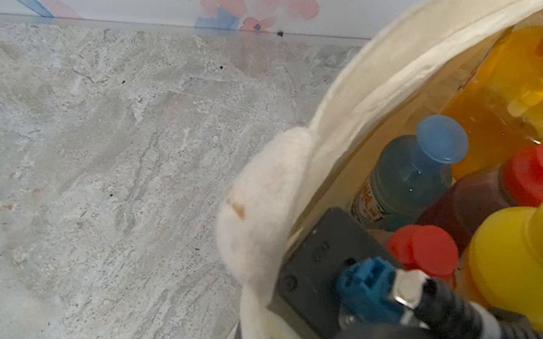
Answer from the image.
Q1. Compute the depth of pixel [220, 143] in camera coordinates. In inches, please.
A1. 16.5 in.

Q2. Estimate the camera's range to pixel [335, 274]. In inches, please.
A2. 5.0 in.

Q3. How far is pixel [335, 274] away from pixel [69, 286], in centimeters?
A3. 29.7 cm.

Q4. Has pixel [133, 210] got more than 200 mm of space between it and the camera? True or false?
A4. True.

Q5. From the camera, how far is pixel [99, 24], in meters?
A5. 0.463 m.

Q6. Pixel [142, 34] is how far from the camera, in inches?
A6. 18.3 in.

